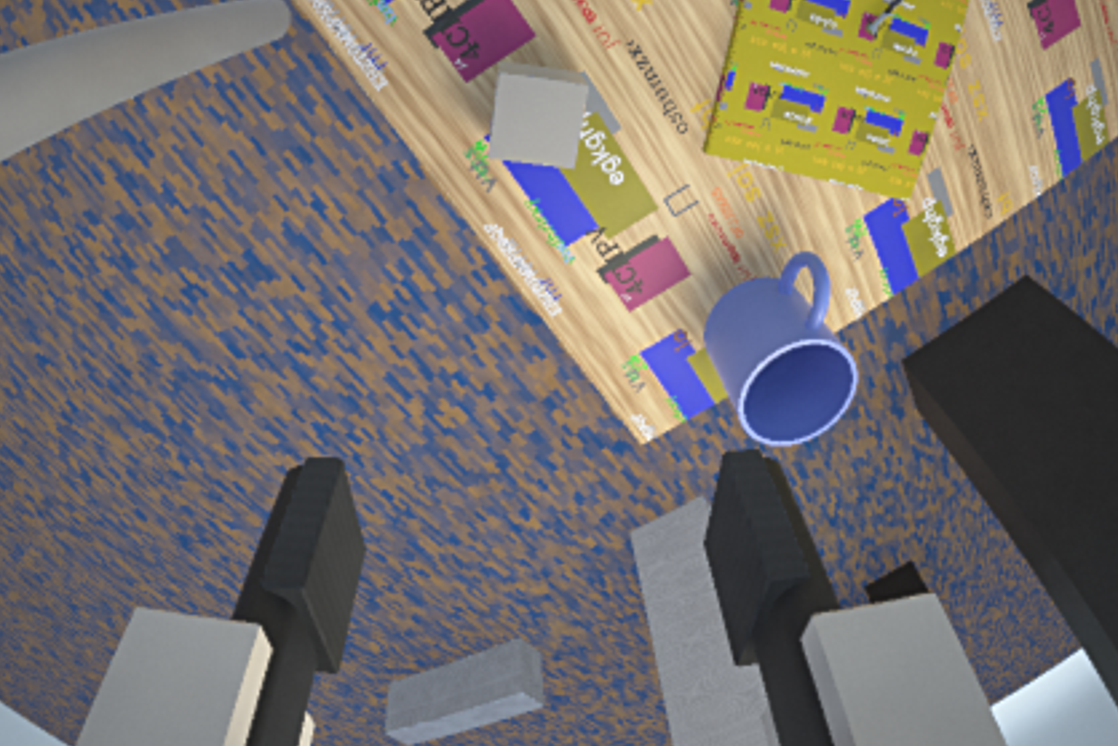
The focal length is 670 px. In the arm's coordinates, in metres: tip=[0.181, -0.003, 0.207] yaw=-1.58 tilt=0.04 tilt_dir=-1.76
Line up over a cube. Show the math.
Cube: at (536, 116)
Going straight down, the gripper lands at: (509, 144)
Offset right in the image ≈ 0.014 m
Offset up in the image ≈ 0.015 m
Image right, in the arm's axes = (cos(yaw), sin(yaw)) = (cos(-1.58), sin(-1.58)) = (-0.009, -1.000)
Image up, in the arm's axes = (-sin(yaw), cos(yaw)) = (1.000, -0.009)
Move = offset right × image right + offset up × image up = 0.014 × (-0.009, -1.000) + 0.015 × (1.000, -0.009) = (0.015, -0.014) m
New position = tip + move = (0.181, -0.003) + (0.015, -0.014) = (0.196, -0.017) m
Length of the move = √(0.015² + (-0.014)²) = 0.021 m
Already lined up (within 0.02 m)? 0.021 ≥ 0.02, so no
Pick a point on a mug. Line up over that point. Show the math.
Mug: at (795, 375)
Going straight down, the gripper lands at: (509, 144)
Offset right in the image ≈ 0.195 m
Offset up in the image ≈ -0.167 m
Image right, in the arm's axes = (cos(yaw), sin(yaw)) = (cos(-1.58), sin(-1.58)) = (-0.009, -1.000)
Image up, in the arm's axes = (-sin(yaw), cos(yaw)) = (1.000, -0.009)
Move = offset right × image right + offset up × image up = 0.195 × (-0.009, -1.000) + (-0.167) × (1.000, -0.009) = (-0.169, -0.193) m
New position = tip + move = (0.181, -0.003) + (-0.169, -0.193) = (0.012, -0.196) m
Length of the move = √((-0.169)² + (-0.193)²) = 0.257 m
Already lined up (within 0.02 m)? 0.257 ≥ 0.02, so no
